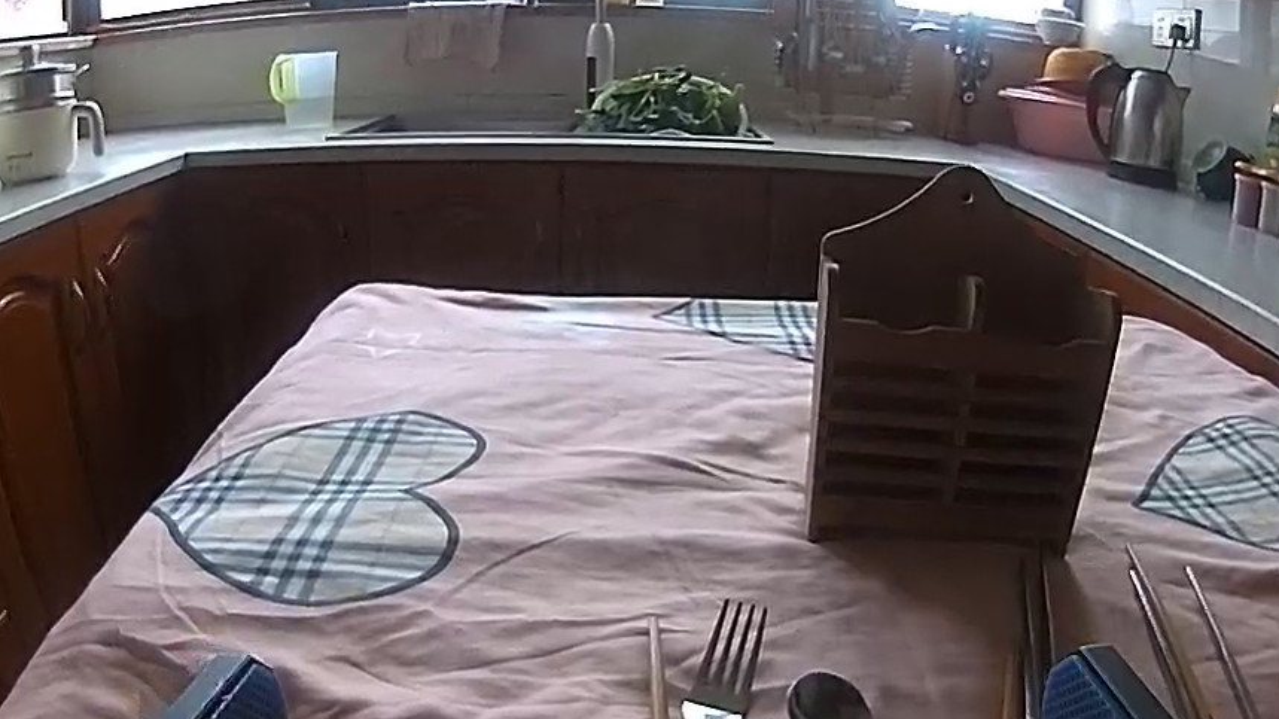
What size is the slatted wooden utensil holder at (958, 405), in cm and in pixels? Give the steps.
Physical size ≈ 18.9 cm
Edges: (951, 540), (978, 171)
Size in pixels = √((978 - 951)² + (540 - 171)²) = 370 px
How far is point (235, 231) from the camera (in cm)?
152.9
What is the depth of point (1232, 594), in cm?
40.1
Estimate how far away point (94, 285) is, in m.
1.235
